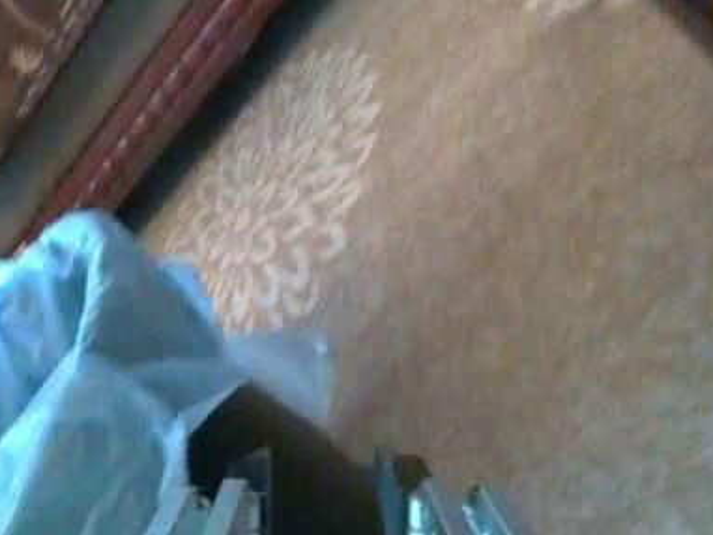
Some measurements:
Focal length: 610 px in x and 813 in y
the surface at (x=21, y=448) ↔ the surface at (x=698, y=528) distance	0.311 m
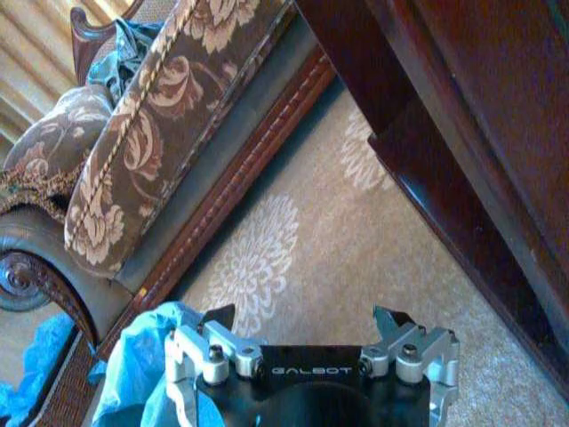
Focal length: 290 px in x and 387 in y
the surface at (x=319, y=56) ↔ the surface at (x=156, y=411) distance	0.765 m
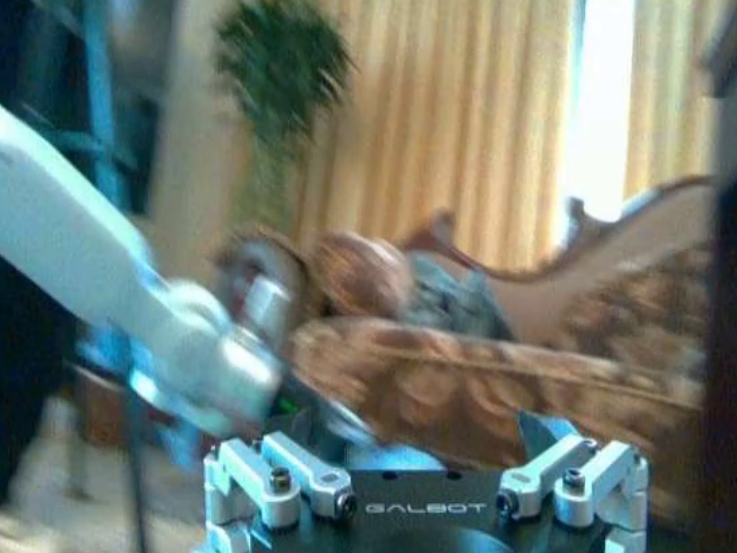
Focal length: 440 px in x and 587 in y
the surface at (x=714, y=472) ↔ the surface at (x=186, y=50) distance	2.991 m
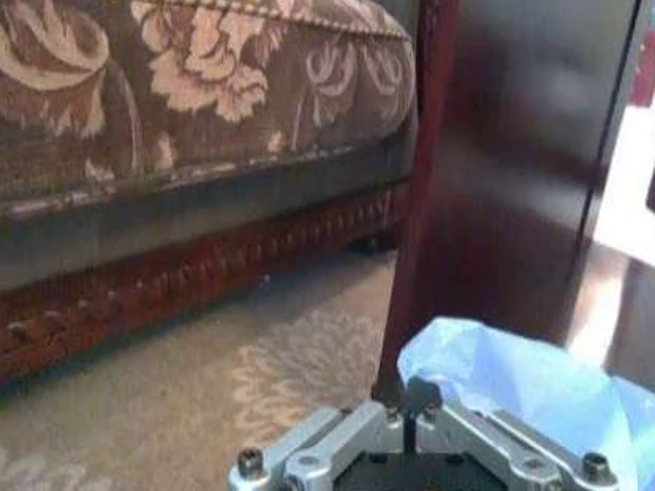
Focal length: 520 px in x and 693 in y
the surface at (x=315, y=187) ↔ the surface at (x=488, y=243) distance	0.370 m
